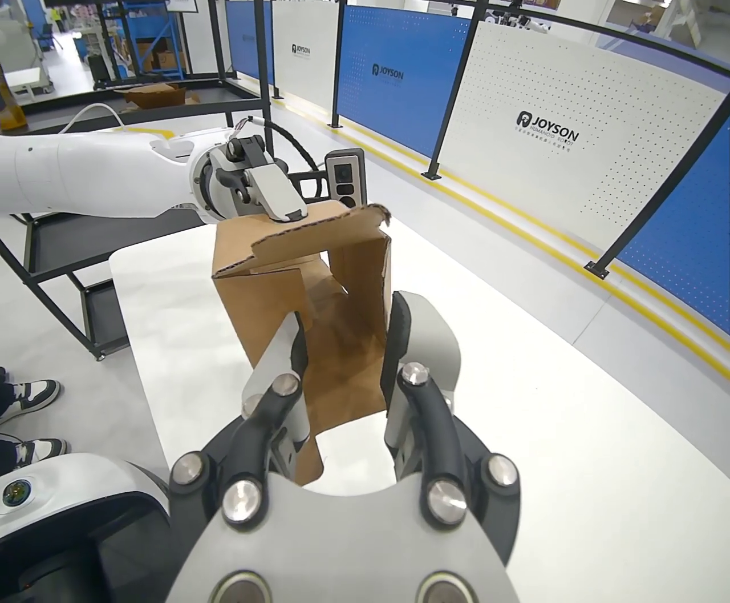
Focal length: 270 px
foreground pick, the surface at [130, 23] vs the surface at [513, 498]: the surface at [513, 498]
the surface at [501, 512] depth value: 6.1 centimetres
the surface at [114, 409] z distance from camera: 81.5 centimetres
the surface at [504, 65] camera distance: 163.9 centimetres
